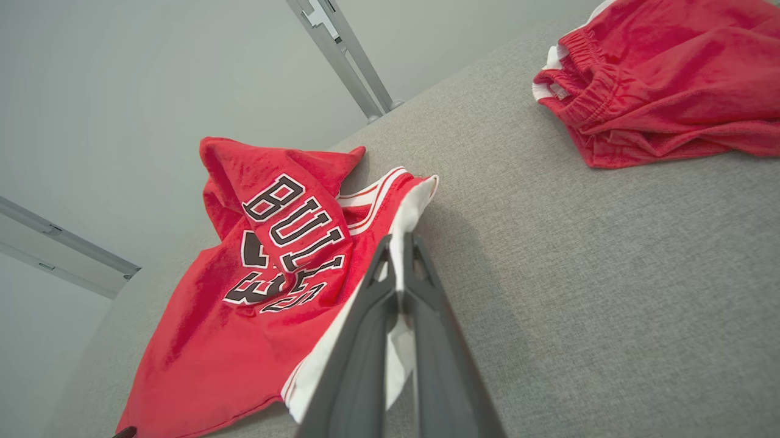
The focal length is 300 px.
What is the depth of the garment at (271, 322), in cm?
26.2
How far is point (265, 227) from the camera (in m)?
0.285
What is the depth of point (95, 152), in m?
0.740
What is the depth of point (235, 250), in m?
0.327
